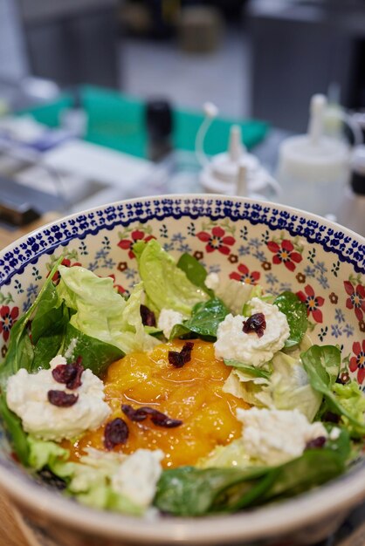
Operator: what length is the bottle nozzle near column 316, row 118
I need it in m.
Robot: 0.052 meters
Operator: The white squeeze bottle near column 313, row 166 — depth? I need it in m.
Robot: 0.795 meters
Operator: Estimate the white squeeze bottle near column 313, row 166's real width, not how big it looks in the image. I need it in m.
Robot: 0.072 meters
